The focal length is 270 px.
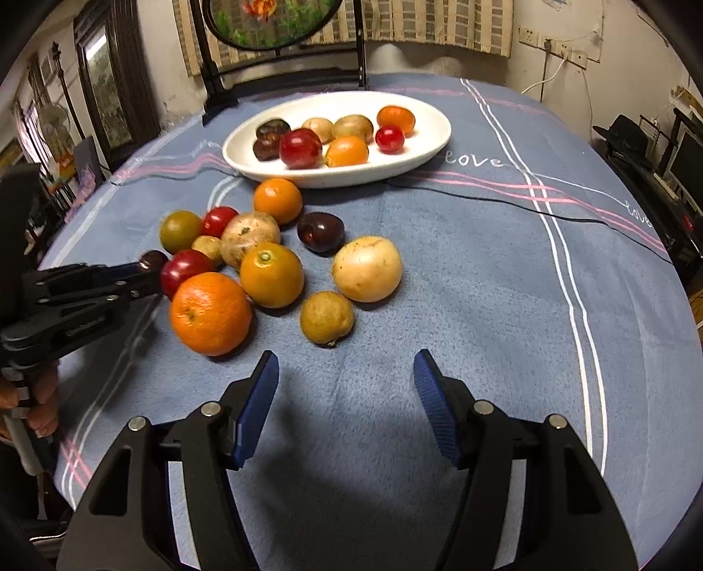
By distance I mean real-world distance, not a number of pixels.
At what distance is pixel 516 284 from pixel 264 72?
1.36 meters

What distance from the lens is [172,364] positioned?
14.3 cm

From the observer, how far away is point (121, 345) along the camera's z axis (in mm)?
152

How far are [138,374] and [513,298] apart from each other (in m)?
0.26

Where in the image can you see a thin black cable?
(533,211)

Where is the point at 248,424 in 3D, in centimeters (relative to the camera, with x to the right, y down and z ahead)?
(-3.2, 4.4, 7.4)

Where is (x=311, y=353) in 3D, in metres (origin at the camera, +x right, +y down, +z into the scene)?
(-0.020, 0.036, 0.142)

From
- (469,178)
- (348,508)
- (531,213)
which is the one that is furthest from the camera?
(469,178)

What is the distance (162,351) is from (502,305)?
22.3 cm

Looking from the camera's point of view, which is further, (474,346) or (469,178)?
(469,178)

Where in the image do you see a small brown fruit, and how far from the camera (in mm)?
(327,317), 133 mm

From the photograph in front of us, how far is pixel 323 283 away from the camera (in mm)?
170

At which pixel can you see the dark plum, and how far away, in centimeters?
[154,259], 17.2 centimeters

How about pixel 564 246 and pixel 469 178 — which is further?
pixel 469 178

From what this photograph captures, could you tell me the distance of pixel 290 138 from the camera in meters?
0.22

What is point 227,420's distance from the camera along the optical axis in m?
0.07

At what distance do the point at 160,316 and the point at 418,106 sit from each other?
1.202ft

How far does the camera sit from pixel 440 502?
89mm

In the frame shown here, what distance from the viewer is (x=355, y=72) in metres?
0.41

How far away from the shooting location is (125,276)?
143 mm
